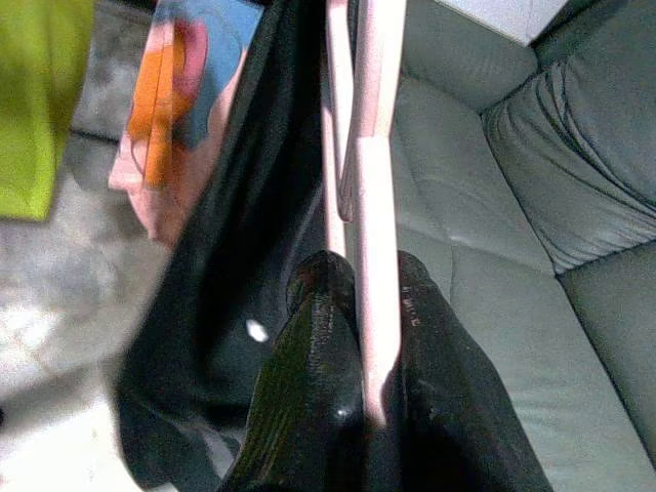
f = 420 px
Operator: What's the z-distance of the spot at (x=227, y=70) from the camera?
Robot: 49.9 cm.
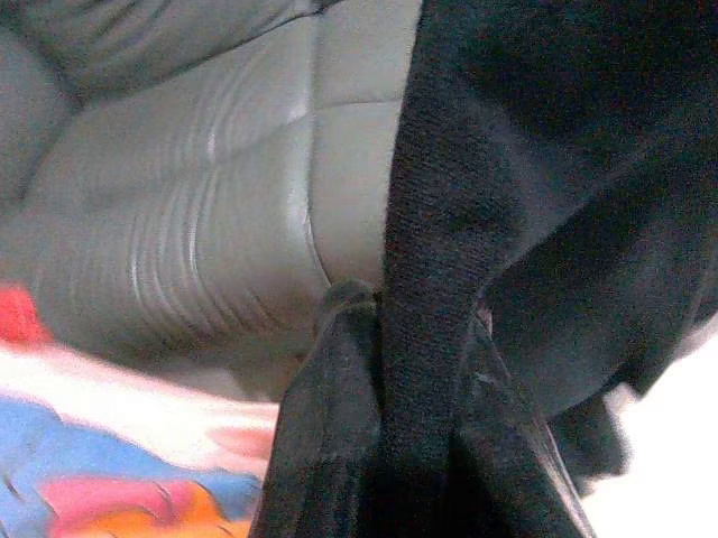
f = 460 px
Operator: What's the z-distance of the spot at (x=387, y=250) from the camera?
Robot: 6.1 cm.
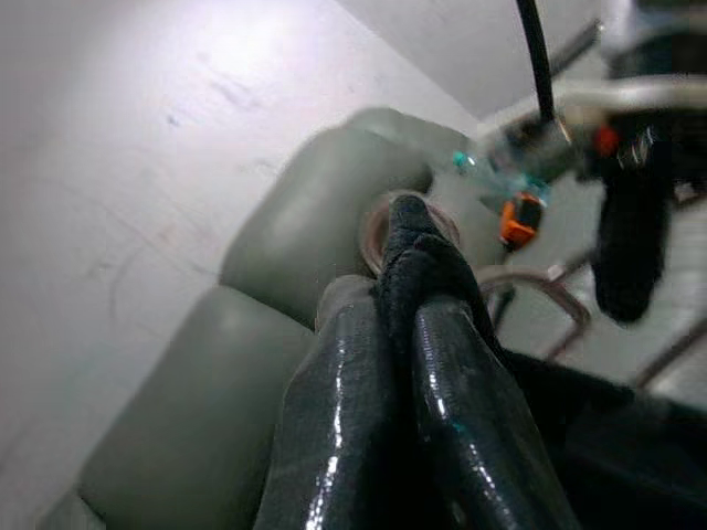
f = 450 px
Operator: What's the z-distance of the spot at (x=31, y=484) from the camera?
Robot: 93.3 cm.
